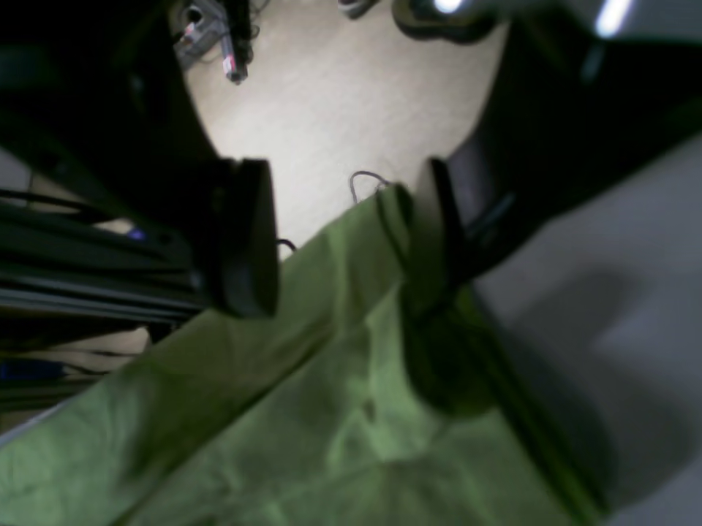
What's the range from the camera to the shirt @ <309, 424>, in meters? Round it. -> 0.14 m
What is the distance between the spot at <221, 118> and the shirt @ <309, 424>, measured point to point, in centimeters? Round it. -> 146 cm
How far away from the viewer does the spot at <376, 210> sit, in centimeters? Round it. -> 15 cm
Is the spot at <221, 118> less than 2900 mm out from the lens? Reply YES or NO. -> YES
